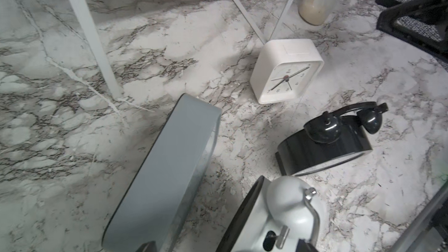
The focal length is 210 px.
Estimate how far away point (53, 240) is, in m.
0.213
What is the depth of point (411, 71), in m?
0.460
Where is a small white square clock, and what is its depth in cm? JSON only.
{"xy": [289, 64], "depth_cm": 26.9}
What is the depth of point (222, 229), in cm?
25.4
